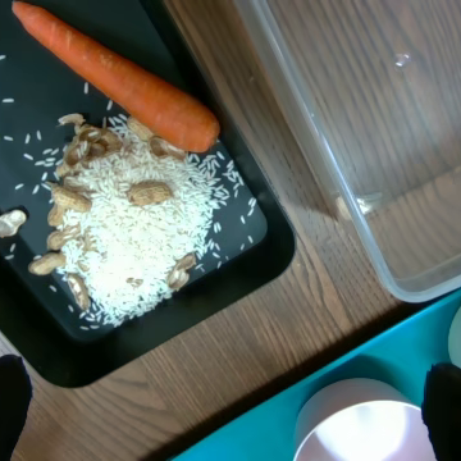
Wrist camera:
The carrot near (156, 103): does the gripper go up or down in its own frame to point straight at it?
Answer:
Up
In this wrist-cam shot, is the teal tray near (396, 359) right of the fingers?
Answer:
Yes
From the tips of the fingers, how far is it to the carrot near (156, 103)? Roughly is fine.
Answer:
Approx. 181 millimetres
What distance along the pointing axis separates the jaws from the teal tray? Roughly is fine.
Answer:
Approx. 184 millimetres
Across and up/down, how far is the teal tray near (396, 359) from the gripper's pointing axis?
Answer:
Right: 136 millimetres, down: 167 millimetres
